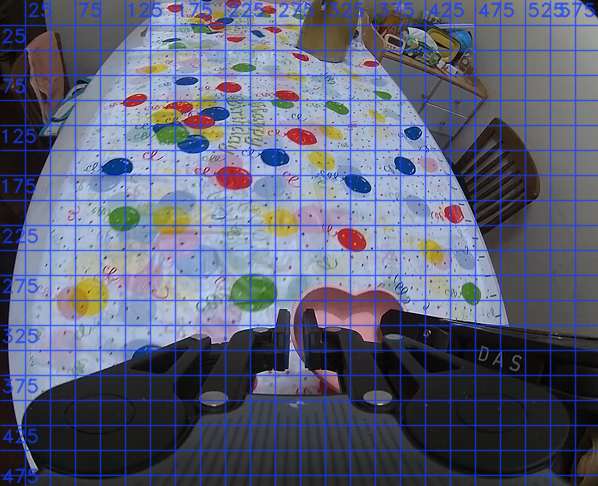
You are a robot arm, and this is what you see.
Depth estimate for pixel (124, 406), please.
approx. 4.9 cm
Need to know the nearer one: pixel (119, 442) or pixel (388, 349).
pixel (119, 442)
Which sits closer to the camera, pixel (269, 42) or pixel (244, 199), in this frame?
pixel (244, 199)
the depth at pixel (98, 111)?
approx. 36.7 cm
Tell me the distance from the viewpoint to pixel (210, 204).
approx. 34.1 cm
